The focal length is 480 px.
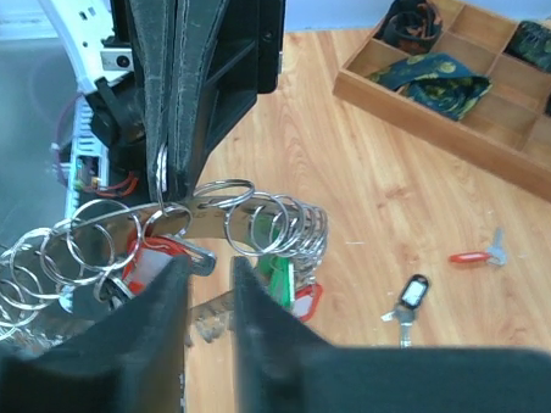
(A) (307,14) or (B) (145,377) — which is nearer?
(B) (145,377)

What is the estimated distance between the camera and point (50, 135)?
61.6 centimetres

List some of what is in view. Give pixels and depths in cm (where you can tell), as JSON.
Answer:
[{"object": "green tag", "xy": [277, 275], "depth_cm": 17.7}, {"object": "ring", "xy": [103, 229]}, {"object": "red tag", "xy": [155, 257], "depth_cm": 14.8}]

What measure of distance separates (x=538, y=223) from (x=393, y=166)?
18.9 cm

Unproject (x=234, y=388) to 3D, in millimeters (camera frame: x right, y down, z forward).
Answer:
(-41, 183, 474)

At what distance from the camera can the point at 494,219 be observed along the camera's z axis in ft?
2.032

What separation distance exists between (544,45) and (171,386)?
0.766 meters

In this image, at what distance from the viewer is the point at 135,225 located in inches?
5.70

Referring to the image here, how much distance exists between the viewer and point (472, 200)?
632 millimetres

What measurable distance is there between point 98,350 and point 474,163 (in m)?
0.661

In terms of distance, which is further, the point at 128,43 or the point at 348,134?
the point at 348,134

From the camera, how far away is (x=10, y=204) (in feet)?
1.816

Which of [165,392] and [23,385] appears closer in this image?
[23,385]

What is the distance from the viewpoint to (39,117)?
24.83 inches

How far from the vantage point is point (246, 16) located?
0.177m

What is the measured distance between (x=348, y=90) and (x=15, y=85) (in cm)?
48.4

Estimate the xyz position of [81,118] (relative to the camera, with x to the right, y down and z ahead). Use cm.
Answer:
(-26.9, -12.2, 63.3)

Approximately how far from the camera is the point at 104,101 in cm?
46.7
